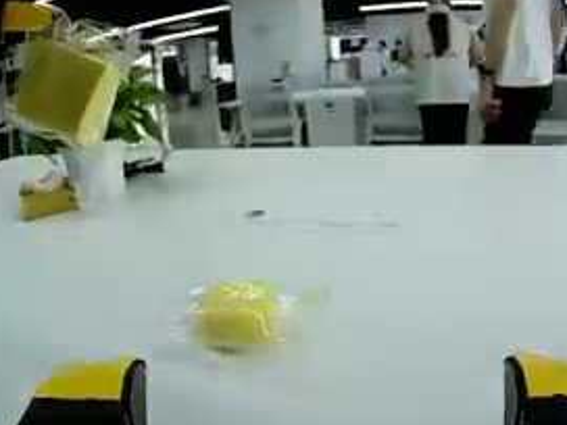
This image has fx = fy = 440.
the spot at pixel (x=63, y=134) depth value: 33 centimeters
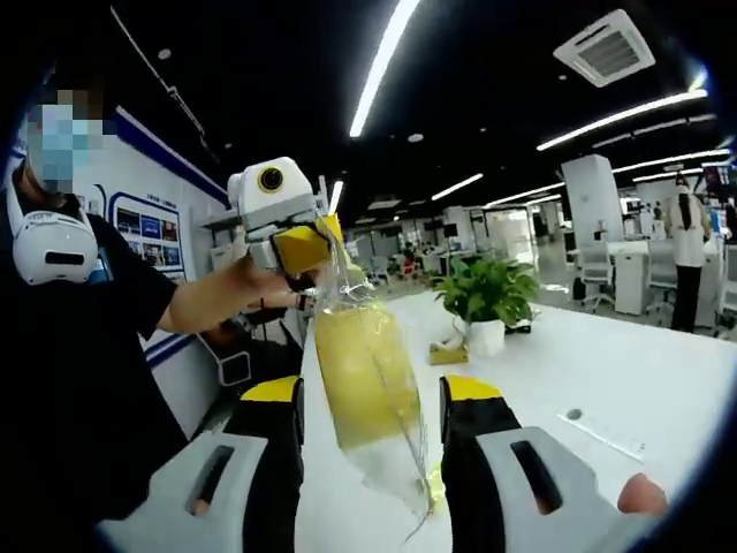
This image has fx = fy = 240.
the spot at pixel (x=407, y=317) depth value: 138 centimeters
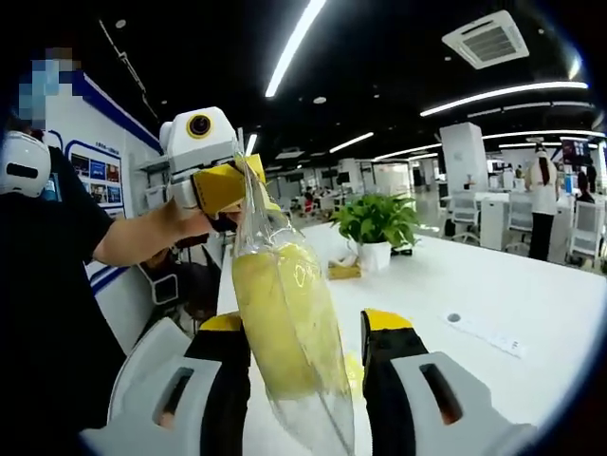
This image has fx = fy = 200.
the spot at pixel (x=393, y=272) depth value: 75 centimeters
